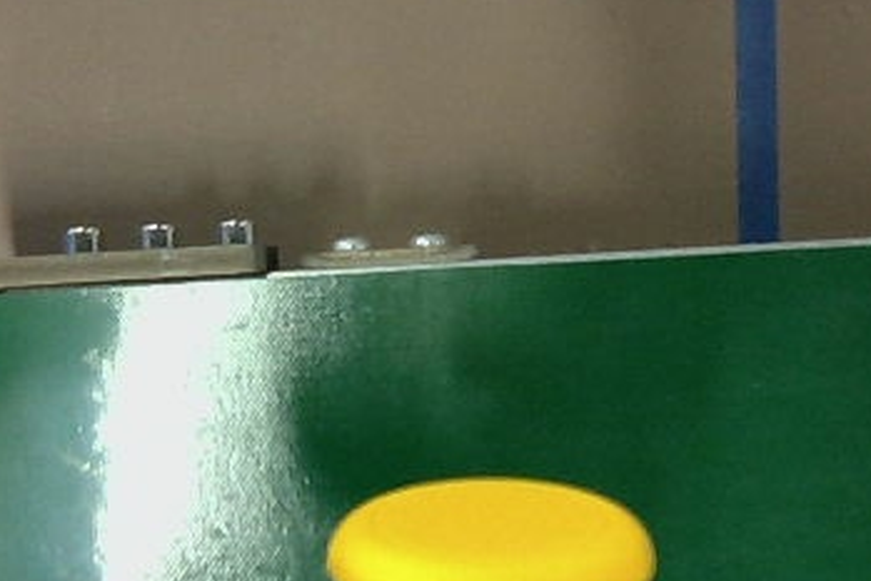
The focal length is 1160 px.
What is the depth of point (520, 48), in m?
0.280
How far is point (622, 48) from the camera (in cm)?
28.1
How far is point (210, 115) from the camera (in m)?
0.279
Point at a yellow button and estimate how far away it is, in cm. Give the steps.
Position in the image: (480, 562)
Edges: (328, 566), (652, 566)
Apparent size = 652 - 328 = 324 px
Real size ~ 3.9 cm
Depth = focal length * real size / apparent size = 1160 * 3.9 / 324 = 14.0 cm
